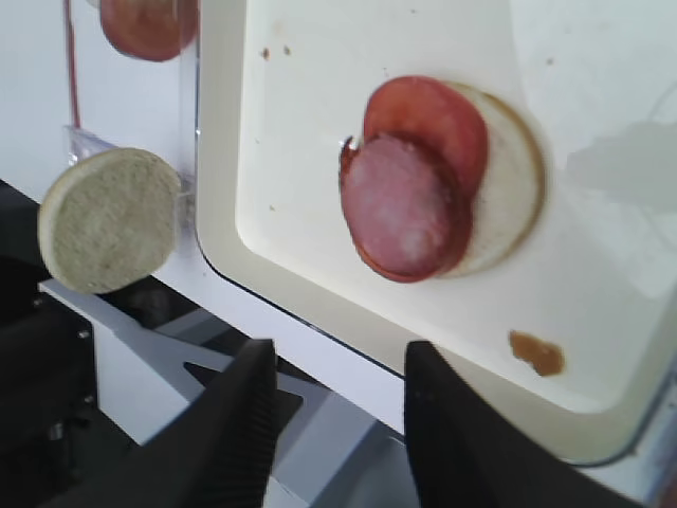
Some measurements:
How far is pixel (16, 181) from me, looking through this camera in inches? 19.9 in.
the camera and pixel (364, 179) less than 20 in apart? Yes.
Which has the larger distance to the camera, pixel (161, 58) or pixel (583, 157)? Pixel (161, 58).
am i right that pixel (471, 21) is further from camera than pixel (354, 443) No.
